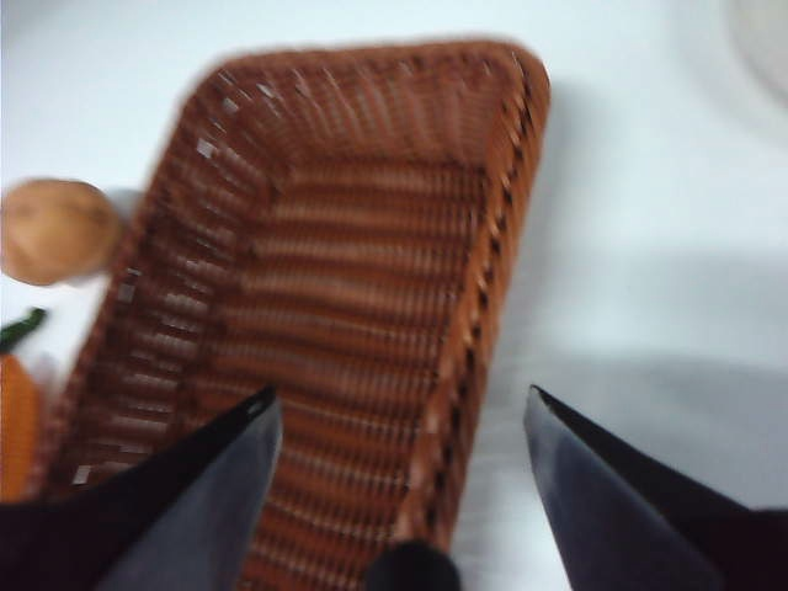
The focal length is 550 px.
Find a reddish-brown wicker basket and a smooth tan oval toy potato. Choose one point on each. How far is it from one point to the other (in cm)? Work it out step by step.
Reddish-brown wicker basket: pixel (318, 249), depth ~ 30.9 cm
Smooth tan oval toy potato: pixel (62, 224), depth ~ 31.6 cm
Offset in the image plane ~ 14.6 cm
Depth offset = 31.6 - 30.9 = 0.7 cm
Straight-line distance = sqrt(offset in the image plane**2 + depth offset**2) = sqrt(14.6**2 + 0.7**2) = 14.6 cm
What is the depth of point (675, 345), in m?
0.234
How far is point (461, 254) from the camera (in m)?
0.275
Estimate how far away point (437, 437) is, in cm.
19.1
